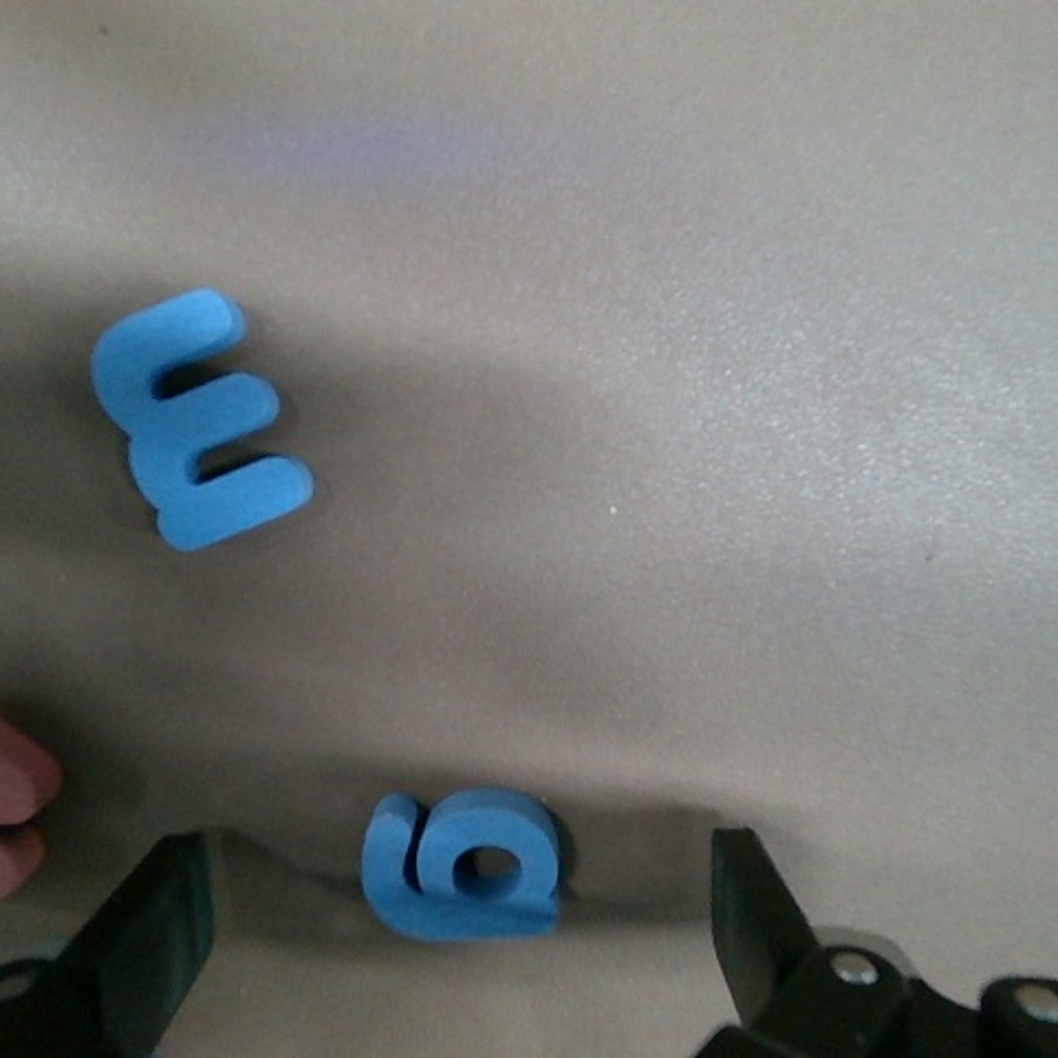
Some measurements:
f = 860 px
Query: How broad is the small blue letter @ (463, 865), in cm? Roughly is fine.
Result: I'd put it at 3 centimetres.
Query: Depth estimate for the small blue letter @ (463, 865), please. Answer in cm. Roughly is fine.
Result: The camera is 15 centimetres from the small blue letter @ (463, 865).
